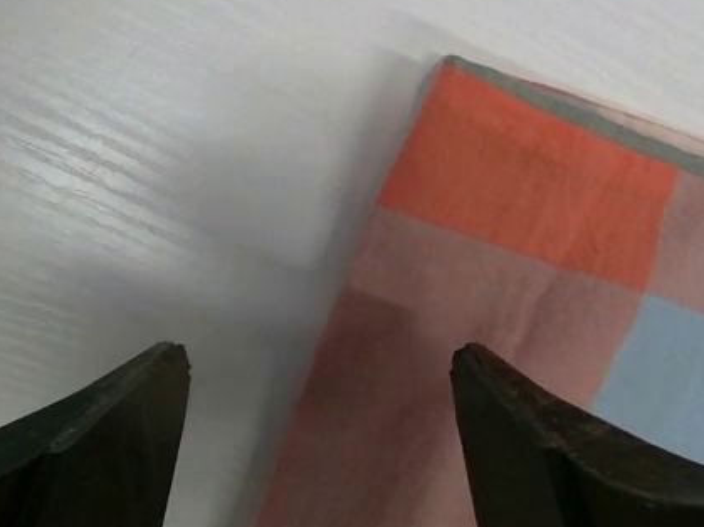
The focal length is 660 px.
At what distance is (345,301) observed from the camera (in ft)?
0.521

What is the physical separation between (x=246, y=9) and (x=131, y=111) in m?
0.035

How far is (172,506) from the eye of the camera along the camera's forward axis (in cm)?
15.7

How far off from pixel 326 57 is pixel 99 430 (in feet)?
0.328

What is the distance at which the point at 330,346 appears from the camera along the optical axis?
0.160 m

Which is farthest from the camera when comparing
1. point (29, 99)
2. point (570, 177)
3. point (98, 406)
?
point (570, 177)

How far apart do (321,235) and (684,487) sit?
0.349ft

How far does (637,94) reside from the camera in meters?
0.172

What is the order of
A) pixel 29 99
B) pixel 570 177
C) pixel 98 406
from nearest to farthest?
pixel 98 406
pixel 29 99
pixel 570 177

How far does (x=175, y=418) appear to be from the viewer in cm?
13.7

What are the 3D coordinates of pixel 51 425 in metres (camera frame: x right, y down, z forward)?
(-0.044, 0.024, 0.094)

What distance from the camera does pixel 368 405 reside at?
0.162 metres

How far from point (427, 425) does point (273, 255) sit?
2.25 inches

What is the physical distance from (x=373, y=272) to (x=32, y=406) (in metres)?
0.085

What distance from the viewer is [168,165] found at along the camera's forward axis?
15.2 centimetres

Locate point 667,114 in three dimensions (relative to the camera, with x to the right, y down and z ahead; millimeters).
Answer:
(83, -39, 174)

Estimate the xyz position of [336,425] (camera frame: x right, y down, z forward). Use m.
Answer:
(-0.004, 0.040, 0.161)

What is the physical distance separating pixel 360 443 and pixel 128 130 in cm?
9.3

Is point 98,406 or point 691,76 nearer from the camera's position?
point 98,406

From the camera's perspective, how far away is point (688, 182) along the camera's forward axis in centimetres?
17.4

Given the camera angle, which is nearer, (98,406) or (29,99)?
(98,406)

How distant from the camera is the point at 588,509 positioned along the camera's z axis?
0.068 meters
